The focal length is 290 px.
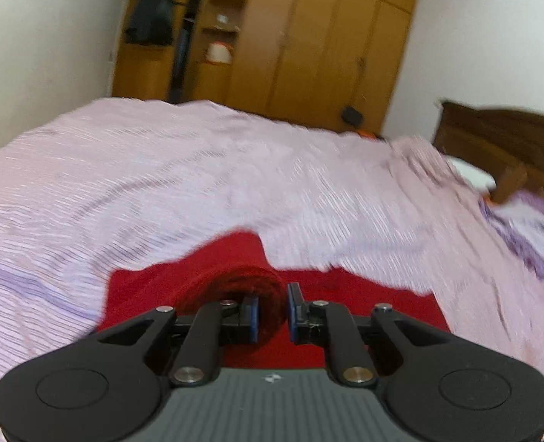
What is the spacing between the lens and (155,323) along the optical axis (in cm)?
8.4

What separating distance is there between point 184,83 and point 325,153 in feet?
7.952

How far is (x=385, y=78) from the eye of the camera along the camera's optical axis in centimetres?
247.6

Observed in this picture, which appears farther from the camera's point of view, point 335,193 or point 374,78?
point 374,78

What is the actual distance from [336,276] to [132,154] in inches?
22.20

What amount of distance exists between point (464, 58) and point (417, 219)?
1912mm

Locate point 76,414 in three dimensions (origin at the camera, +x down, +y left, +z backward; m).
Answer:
(0.041, 0.042, -0.040)

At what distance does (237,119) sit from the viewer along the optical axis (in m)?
1.251

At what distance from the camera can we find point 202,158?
0.736 m

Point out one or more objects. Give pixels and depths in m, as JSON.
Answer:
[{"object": "dark headboard", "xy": [512, 135], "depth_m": 1.106}]

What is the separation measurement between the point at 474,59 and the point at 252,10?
196.7 cm

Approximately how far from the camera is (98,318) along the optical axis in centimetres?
26.6

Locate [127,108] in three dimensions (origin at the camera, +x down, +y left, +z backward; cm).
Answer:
(-49.4, 63.6, -108.1)

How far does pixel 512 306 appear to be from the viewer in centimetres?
44.7

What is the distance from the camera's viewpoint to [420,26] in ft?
6.859

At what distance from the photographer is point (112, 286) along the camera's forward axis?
0.290 meters

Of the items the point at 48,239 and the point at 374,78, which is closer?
the point at 48,239

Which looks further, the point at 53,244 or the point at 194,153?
the point at 194,153
